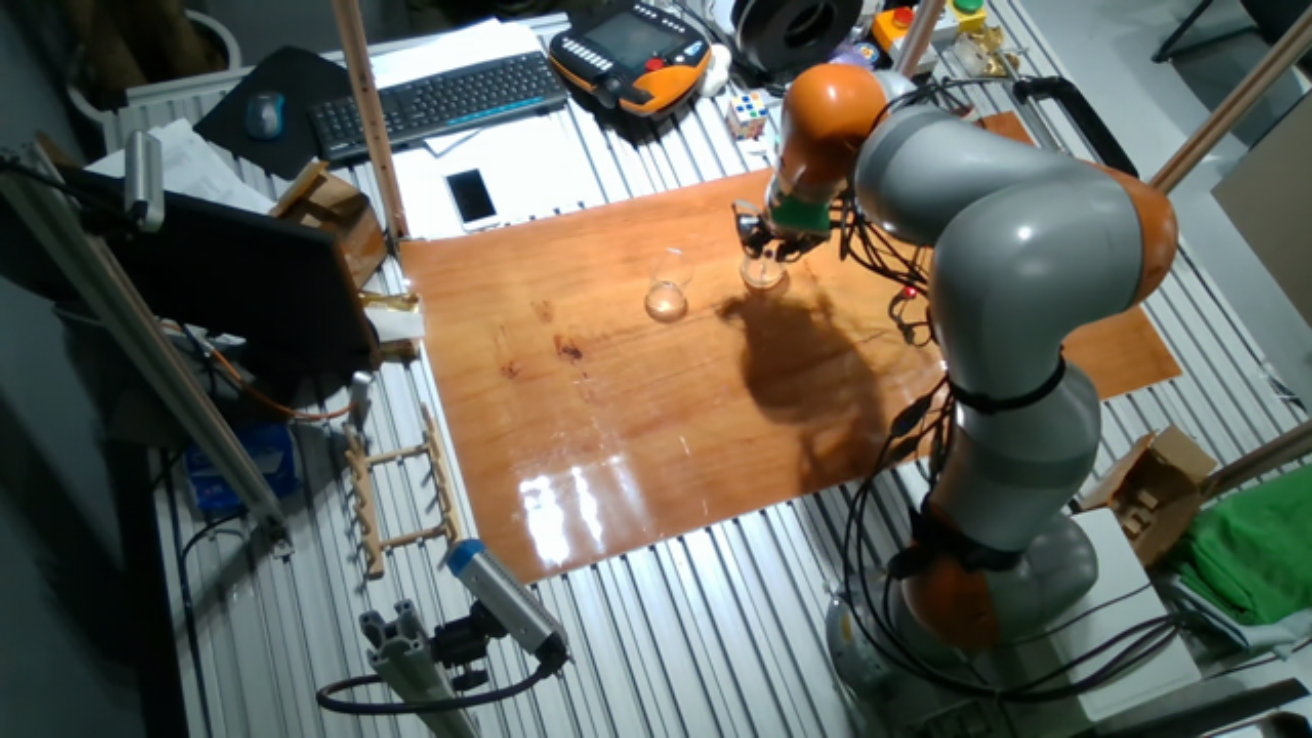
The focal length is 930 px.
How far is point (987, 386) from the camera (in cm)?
83.0
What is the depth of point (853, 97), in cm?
106.1
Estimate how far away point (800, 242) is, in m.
1.437
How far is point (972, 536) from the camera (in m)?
0.921
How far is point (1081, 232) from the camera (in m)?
0.757
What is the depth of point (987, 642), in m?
0.962
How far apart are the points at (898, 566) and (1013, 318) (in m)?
0.343
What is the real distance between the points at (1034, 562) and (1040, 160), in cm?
40.7
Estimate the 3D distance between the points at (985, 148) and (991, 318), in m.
0.211
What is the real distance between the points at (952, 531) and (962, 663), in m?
0.162
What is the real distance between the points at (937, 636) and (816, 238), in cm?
64.4
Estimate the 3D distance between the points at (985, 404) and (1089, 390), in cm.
9.9
